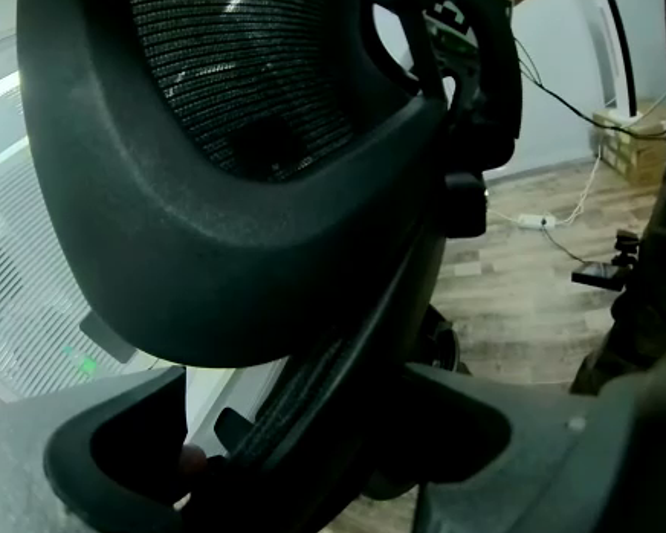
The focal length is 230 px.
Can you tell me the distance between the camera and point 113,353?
618 millimetres

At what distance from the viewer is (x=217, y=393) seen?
422mm

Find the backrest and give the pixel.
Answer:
[217,100]

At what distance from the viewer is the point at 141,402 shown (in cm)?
4.1

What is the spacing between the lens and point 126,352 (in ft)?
2.16

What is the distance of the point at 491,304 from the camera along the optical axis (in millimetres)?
1066

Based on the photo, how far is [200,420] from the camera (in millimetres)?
378
